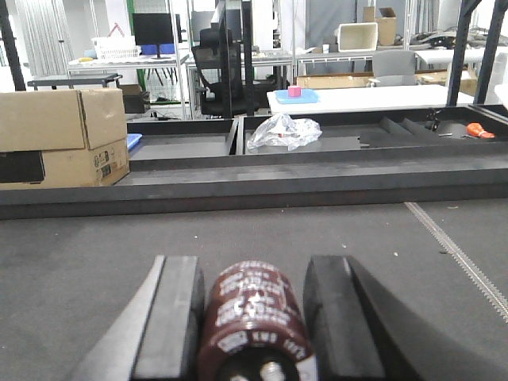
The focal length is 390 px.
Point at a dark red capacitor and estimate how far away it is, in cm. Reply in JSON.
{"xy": [252, 318], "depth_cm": 9.2}
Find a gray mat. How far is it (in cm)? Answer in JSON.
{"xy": [80, 239], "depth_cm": 84.1}
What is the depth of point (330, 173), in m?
1.070
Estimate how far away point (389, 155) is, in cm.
115.0
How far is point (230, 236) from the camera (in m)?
0.822
